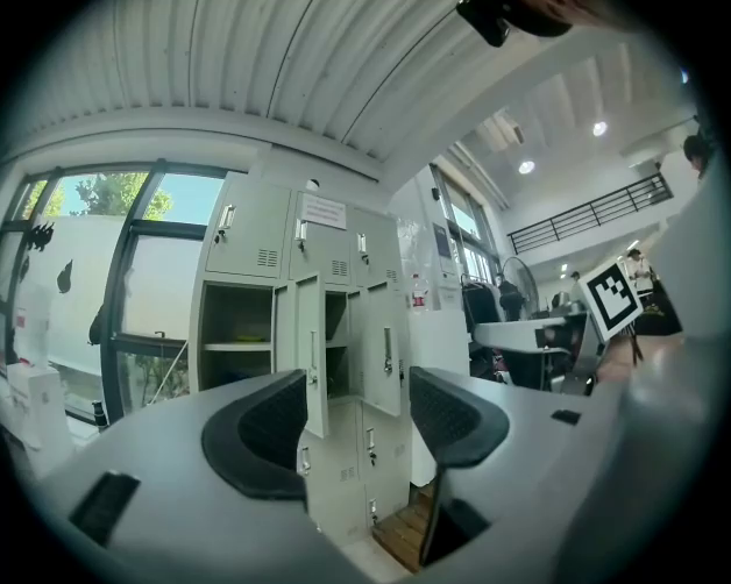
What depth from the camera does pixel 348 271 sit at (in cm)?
75.4

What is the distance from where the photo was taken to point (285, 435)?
65 millimetres

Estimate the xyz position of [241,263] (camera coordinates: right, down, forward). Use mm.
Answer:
(-427, -97, 526)

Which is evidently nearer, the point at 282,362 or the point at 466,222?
the point at 282,362

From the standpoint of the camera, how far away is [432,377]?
0.255 ft

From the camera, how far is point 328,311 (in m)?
0.95

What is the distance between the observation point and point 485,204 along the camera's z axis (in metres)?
4.72

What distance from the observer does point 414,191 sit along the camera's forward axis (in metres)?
2.08

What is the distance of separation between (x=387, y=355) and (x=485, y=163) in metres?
5.83

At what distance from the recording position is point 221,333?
2.280ft

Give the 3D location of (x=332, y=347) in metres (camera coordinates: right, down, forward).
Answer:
(-0.136, 0.228, 0.697)

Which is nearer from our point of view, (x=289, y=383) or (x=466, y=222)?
(x=289, y=383)

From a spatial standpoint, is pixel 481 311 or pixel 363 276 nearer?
pixel 363 276

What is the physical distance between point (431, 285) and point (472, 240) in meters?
3.17

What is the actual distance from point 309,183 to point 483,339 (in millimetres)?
935

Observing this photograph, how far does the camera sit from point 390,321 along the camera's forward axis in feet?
1.73

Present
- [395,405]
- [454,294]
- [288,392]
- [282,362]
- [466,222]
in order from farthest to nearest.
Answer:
[466,222] → [454,294] → [282,362] → [395,405] → [288,392]

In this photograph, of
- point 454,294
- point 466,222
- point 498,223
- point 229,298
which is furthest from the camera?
point 498,223

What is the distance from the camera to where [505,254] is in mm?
4479

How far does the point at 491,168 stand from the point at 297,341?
6.17 metres

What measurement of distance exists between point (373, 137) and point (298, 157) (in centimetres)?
73.0

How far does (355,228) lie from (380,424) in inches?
36.20

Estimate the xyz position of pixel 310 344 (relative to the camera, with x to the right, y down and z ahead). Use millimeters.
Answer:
(-142, 137, 431)
